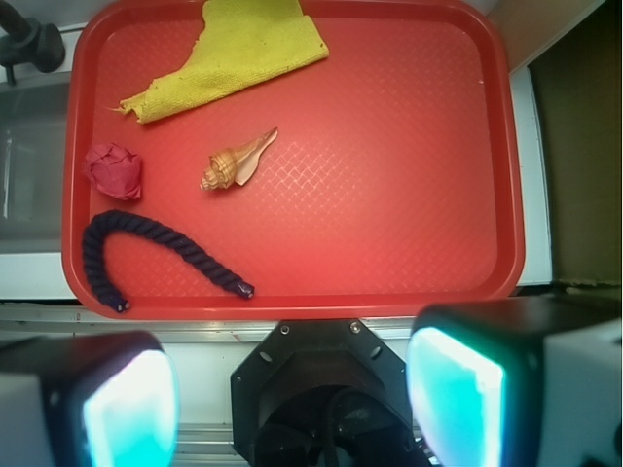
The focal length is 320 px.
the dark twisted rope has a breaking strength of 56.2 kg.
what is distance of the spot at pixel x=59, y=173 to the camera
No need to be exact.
about 298 mm
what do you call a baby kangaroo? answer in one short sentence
a baby kangaroo is called a joey.
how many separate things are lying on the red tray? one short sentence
there are four things lying on the tray.
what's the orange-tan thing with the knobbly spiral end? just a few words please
a spiral seashell
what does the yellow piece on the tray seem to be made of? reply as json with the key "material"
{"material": "fabric"}
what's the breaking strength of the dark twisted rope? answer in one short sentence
its breaking strength is 56.2 kg.
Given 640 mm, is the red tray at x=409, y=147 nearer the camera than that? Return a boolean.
true
